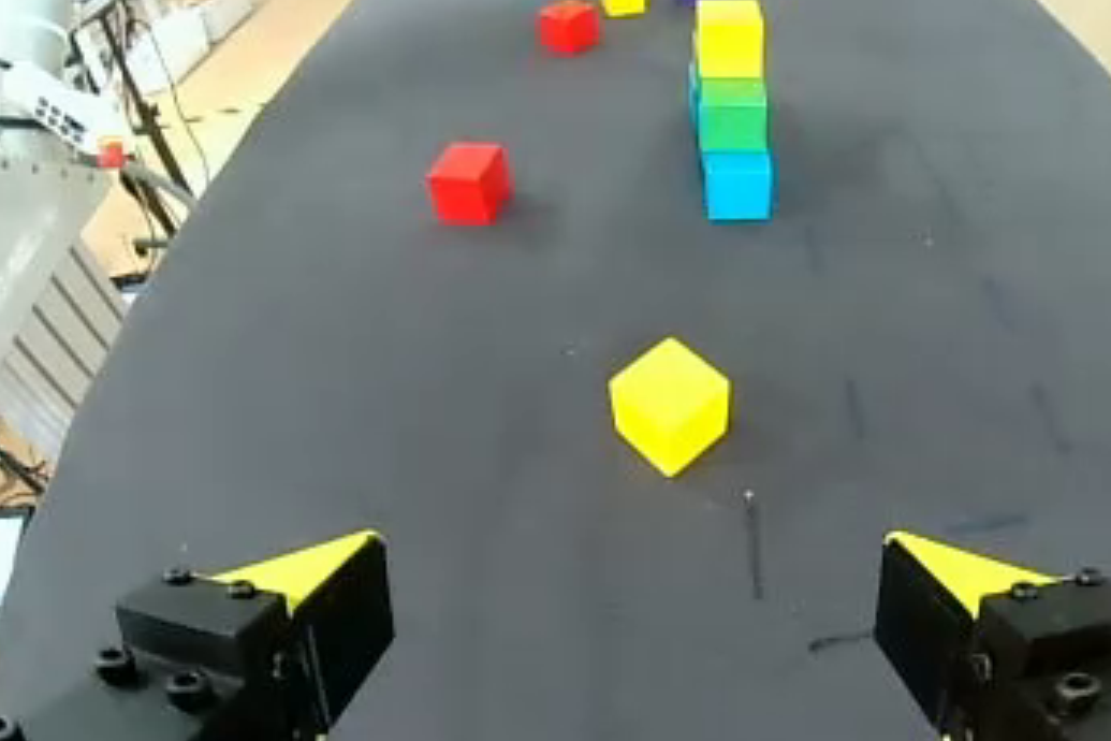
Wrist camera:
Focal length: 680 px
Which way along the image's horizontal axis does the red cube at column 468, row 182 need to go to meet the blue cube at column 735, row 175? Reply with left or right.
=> right
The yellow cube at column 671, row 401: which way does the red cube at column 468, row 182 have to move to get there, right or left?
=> right
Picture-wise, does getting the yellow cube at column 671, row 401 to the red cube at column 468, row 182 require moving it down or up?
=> up
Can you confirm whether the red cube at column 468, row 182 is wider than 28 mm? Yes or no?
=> Yes.
